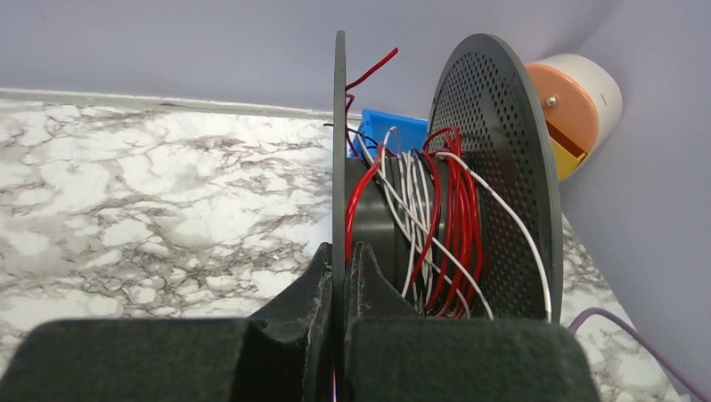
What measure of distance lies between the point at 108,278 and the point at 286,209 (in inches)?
10.13

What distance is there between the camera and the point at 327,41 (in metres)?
0.69

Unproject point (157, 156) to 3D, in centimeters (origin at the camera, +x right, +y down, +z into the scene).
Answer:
(-31.2, -6.9, 61.4)

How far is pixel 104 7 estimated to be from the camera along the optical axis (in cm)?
55.8

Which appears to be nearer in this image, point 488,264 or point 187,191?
point 488,264

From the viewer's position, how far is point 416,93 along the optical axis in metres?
0.84

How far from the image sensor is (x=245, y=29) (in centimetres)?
63.4

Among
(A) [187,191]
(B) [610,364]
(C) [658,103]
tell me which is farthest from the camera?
(C) [658,103]

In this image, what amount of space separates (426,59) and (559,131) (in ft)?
0.96

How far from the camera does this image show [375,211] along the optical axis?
6.60 inches

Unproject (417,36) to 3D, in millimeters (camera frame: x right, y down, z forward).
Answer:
(117, -310, 724)

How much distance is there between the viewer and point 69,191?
537 mm

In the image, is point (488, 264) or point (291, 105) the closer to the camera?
point (488, 264)

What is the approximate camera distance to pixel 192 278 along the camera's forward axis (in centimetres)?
51.5

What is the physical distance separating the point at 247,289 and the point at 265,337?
51.7cm

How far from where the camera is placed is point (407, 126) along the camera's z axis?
0.69 metres

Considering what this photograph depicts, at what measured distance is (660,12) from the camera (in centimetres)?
69.7

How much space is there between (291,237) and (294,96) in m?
0.31

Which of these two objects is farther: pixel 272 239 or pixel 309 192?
pixel 309 192

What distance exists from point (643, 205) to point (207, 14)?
0.86 meters

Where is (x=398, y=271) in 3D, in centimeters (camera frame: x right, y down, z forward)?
(1.9, 3.0, 16.5)

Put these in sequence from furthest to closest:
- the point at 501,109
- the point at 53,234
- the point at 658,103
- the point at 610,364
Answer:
the point at 658,103
the point at 610,364
the point at 53,234
the point at 501,109

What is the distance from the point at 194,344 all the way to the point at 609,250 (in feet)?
3.10
